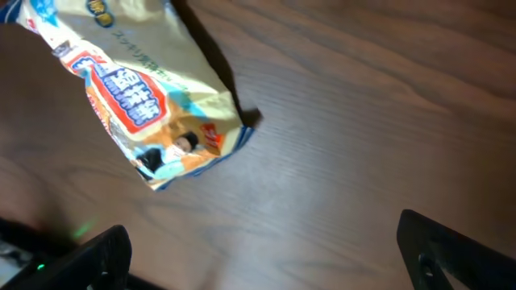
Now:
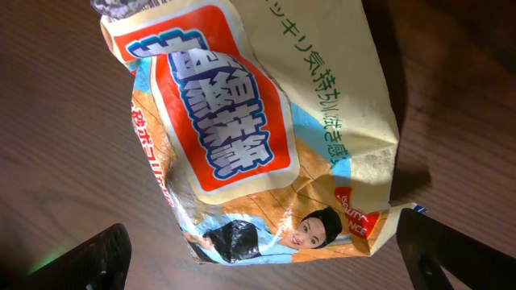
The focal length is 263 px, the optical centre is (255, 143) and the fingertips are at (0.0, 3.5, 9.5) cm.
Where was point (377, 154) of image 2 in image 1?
[214, 101]
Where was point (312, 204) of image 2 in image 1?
[180, 130]
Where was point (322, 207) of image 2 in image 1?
[186, 131]
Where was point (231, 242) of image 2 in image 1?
[150, 160]
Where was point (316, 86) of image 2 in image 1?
[148, 70]
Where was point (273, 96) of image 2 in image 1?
[149, 79]
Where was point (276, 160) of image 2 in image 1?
[162, 112]
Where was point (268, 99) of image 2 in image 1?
[147, 81]
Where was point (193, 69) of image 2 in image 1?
[105, 72]
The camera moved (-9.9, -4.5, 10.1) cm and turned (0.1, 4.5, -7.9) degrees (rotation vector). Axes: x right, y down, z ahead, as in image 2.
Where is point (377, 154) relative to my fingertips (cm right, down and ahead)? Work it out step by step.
Match in image 1: (214, 101)
Lens distortion: small
Corrected for the turn = (214, 101) rotated by (-0.1, -4.5, 7.9) degrees = (199, 94)
Parallax in x = 199 − 377 = -178 px
Pixels from centre = 199 − 255 = -56 px
Depth = (focal length × move right − pixels from centre × move ahead) ÷ parallax = (263 × (-9.9) − (-56) × 10.1) ÷ (-178) = (-2603.7 − (-565.6)) ÷ (-178) = -2038.1 ÷ (-178) = 11.4 cm
Right of the camera = (x − centre x) × depth ÷ focal length = (377 − 255) × 11.4 ÷ 263 = 5.3 cm
Down from the camera = (y − centre y) × depth ÷ focal length = (154 − 143) × 11.4 ÷ 263 = 0.5 cm
Offset = (right, down, depth) − fingertips = (5.3, 0.5, 11.4) − (0.0, 3.5, 9.5) = (5.3, -3.0, 1.9) cm
Between the fingers? no
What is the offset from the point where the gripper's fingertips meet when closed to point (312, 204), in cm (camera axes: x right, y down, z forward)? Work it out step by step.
Match in image 1: (180, 130)
Lens distortion: small
Corrected for the turn = (180, 130) rotated by (-0.1, -4.5, 7.9) degrees = (160, 118)
Parallax in x = 160 − 312 = -152 px
Pixels from centre = 160 − 255 = -95 px
Depth = (focal length × move right − pixels from centre × move ahead) ÷ parallax = (263 × (-9.9) − (-95) × 10.1) ÷ (-152) = (-2603.7 − (-959.5)) ÷ (-152) = -1644.2 ÷ (-152) = 10.8 cm
Right of the camera = (x − centre x) × depth ÷ focal length = (312 − 255) × 10.8 ÷ 263 = 2.3 cm
Down from the camera = (y − centre y) × depth ÷ focal length = (204 − 143) × 10.8 ÷ 263 = 2.5 cm
Offset = (right, down, depth) − fingertips = (2.3, 2.5, 10.8) − (0.0, 3.5, 9.5) = (2.3, -1.0, 1.3) cm
Between the fingers? no
